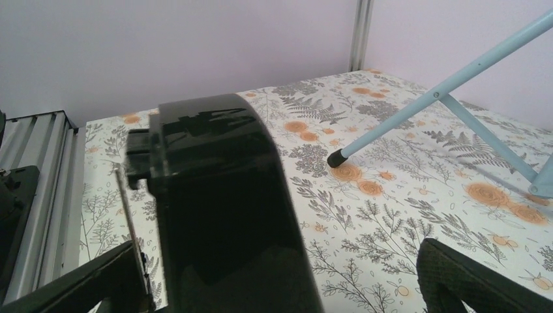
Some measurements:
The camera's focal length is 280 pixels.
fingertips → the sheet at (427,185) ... 32.4 cm
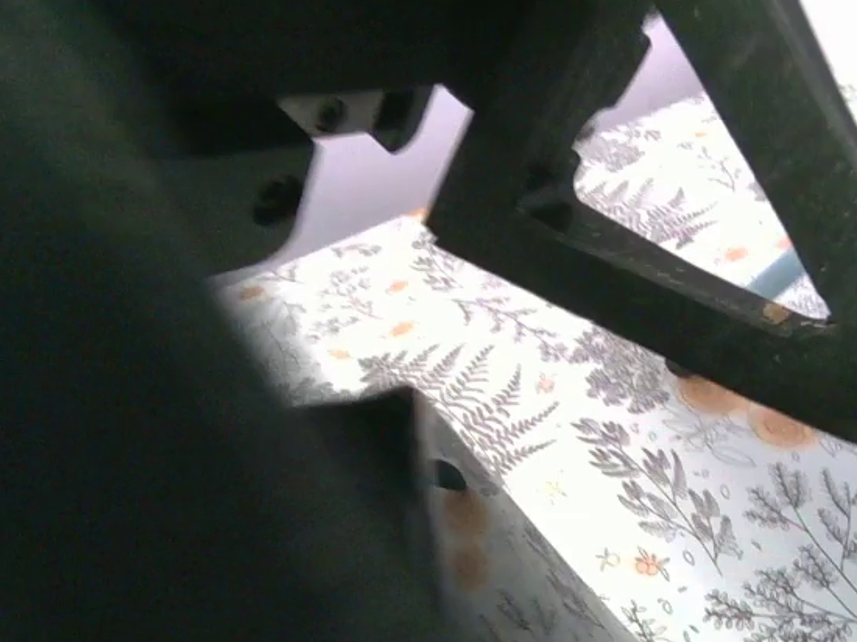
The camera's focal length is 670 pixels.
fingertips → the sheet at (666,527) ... 20.0 cm
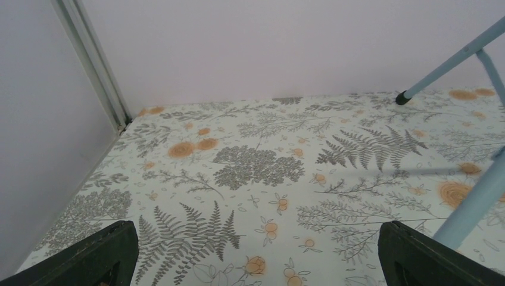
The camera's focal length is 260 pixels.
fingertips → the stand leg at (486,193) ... 15.1 cm
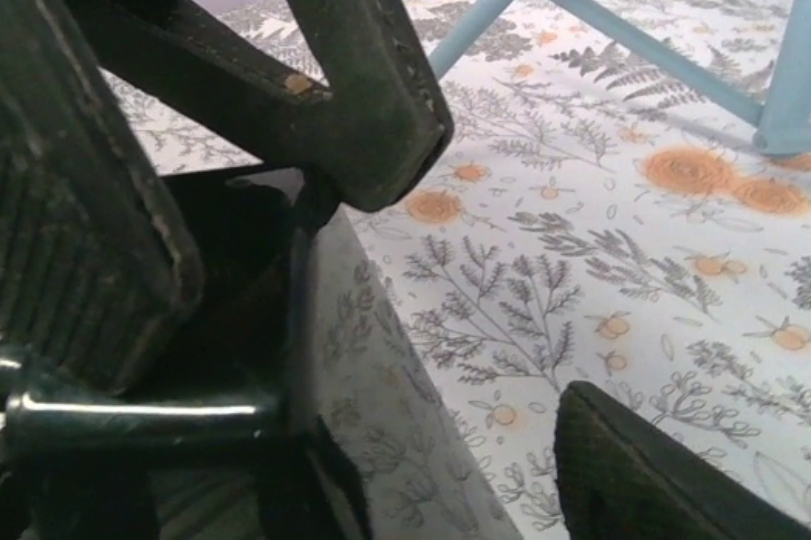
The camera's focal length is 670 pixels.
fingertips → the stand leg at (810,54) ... 29.0 cm
